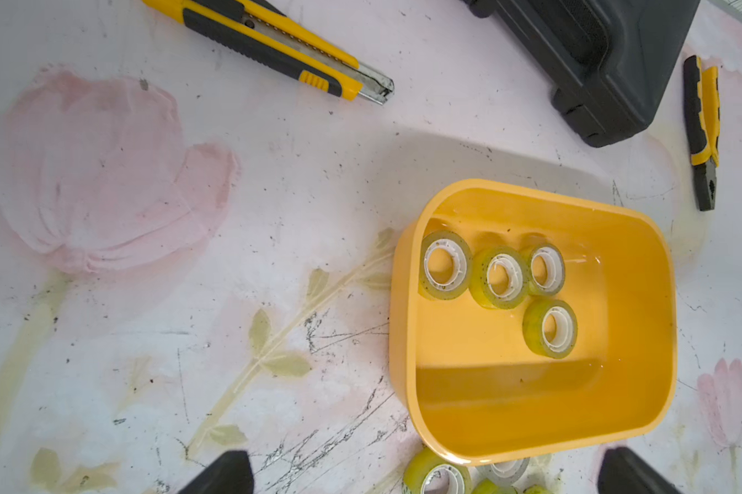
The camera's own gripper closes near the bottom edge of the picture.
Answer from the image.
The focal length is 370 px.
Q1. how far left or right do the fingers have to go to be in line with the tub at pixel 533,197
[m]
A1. Right by 0.073 m

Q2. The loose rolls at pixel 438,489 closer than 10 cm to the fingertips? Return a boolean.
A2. False

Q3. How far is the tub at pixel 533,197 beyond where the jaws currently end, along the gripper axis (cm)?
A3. About 18.4 cm

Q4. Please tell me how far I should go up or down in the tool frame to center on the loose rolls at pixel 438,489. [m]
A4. Down by 0.175 m

